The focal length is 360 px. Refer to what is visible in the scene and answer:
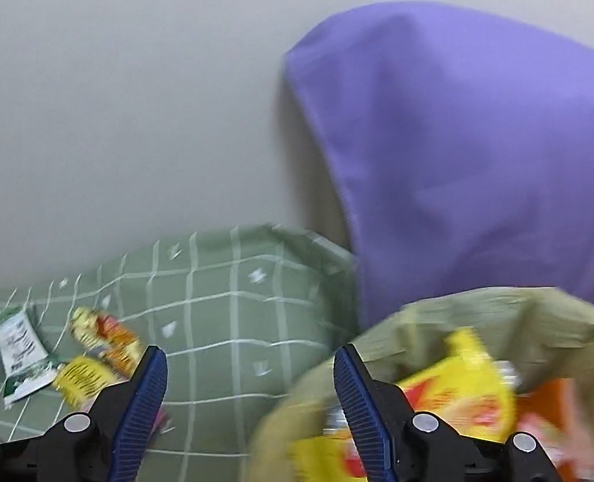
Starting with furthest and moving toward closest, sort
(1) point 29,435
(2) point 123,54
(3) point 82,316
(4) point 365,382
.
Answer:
(3) point 82,316
(2) point 123,54
(1) point 29,435
(4) point 365,382

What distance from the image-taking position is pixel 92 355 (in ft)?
1.01

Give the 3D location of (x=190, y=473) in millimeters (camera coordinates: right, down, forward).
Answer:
(-78, 180, 226)

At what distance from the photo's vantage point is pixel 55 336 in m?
0.35

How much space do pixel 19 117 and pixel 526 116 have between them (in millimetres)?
521

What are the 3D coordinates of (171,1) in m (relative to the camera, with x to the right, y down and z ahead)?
(-0.114, -0.240, 0.280)

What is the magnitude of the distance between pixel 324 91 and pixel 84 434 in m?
0.30

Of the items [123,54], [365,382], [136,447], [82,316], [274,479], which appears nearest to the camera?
[136,447]

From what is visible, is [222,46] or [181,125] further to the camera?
[181,125]

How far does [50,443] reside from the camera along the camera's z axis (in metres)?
0.05

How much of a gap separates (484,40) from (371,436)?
0.32 meters

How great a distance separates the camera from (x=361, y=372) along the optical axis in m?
0.10

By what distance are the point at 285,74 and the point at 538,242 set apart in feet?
0.91

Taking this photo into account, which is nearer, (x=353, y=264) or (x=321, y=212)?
(x=353, y=264)

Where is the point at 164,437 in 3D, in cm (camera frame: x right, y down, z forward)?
(-10.7, 16.5, 25.3)

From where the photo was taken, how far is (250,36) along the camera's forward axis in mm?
308

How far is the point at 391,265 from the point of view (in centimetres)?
28.9

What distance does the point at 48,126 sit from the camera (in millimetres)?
327

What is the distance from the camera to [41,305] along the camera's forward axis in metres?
0.39

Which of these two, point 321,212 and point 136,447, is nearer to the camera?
point 136,447

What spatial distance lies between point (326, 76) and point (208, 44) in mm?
123

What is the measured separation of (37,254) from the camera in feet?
1.34

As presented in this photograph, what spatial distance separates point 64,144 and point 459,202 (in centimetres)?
40.8
